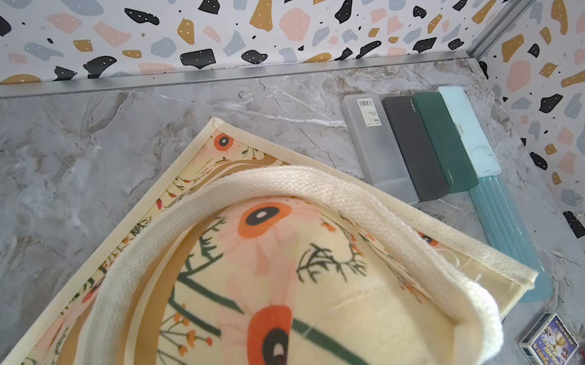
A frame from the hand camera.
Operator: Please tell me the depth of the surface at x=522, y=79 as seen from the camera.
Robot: 26.2 inches
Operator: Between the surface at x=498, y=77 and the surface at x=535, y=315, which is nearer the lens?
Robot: the surface at x=535, y=315
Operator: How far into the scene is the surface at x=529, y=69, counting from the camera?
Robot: 25.6 inches
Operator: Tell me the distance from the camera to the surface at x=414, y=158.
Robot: 19.9 inches
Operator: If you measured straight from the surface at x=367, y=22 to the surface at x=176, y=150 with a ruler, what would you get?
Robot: 16.4 inches
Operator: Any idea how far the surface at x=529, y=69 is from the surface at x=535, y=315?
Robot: 19.6 inches
